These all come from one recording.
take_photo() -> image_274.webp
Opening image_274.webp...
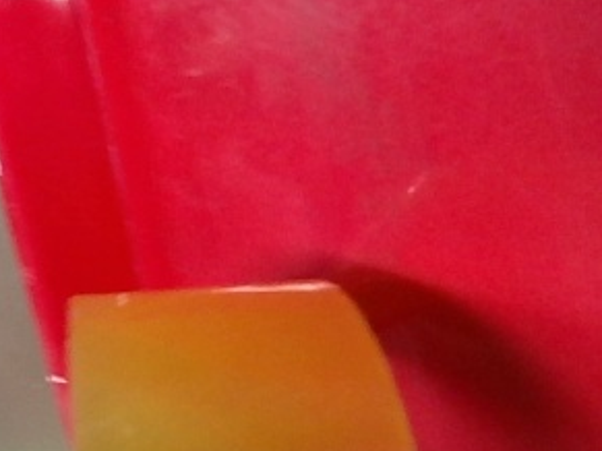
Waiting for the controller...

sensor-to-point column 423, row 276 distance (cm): 15.4
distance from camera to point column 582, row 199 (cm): 12.4
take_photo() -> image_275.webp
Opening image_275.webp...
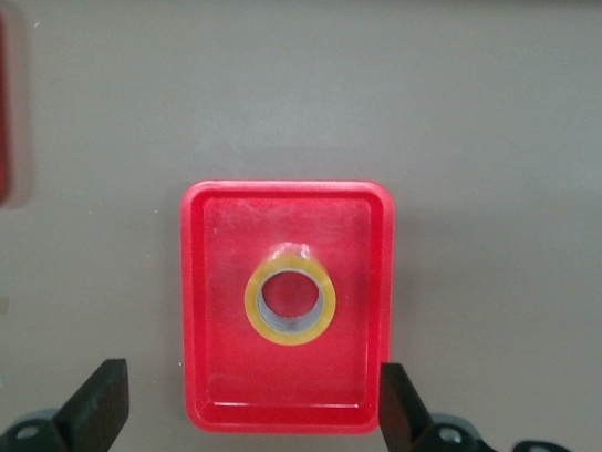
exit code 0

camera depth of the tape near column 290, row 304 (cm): 57.3
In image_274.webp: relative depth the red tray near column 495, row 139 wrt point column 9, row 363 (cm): -28.3
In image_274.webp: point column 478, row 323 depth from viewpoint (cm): 14.6
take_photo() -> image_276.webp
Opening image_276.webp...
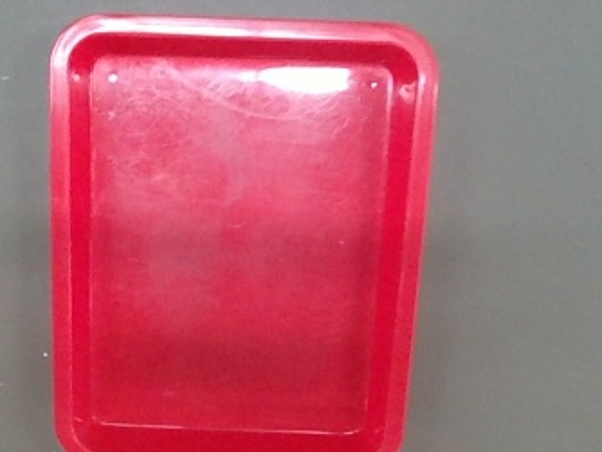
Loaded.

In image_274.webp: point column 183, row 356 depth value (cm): 12.5
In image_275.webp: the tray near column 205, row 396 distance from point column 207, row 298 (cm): 13.5
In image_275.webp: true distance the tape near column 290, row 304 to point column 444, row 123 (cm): 30.6
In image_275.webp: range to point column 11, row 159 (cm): 54.4
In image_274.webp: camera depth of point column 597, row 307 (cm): 12.7
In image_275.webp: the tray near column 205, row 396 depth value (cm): 57.9
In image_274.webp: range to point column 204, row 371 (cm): 12.2
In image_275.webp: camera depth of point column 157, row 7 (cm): 52.2
